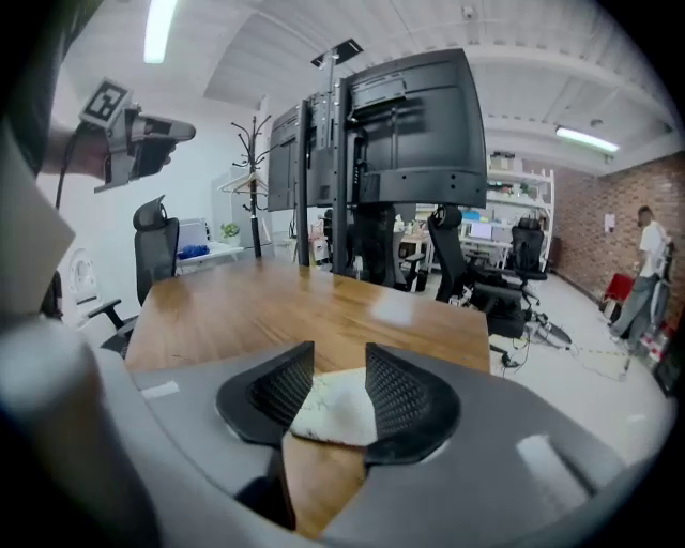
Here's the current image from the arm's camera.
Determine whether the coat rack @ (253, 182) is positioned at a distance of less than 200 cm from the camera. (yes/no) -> Yes
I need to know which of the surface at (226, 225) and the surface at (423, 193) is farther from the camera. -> The surface at (226, 225)
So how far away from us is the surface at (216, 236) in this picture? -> 153.1 cm
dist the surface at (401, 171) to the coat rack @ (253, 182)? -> 93.1 cm
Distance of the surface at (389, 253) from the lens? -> 96.4 cm
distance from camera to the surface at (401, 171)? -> 44.6 cm
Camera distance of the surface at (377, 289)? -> 42.1 cm
